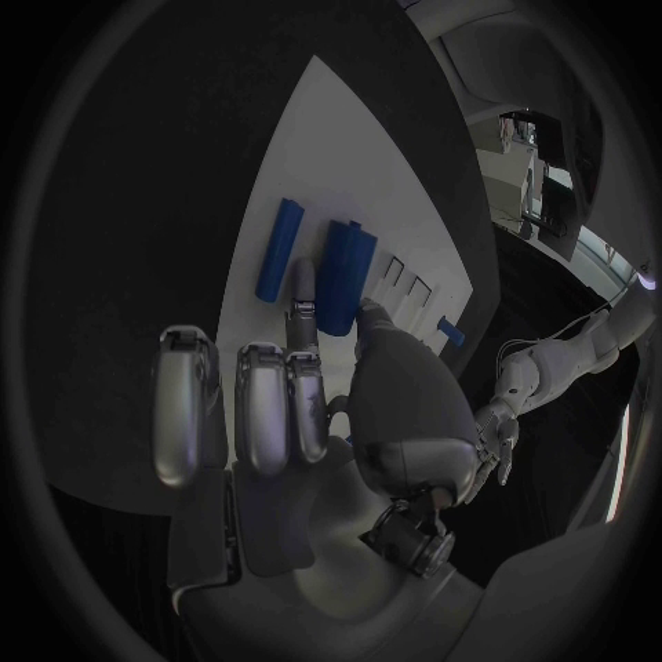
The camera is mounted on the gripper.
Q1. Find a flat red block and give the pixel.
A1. Flat red block not found

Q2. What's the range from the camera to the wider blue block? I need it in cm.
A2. Roughly 11.4 cm

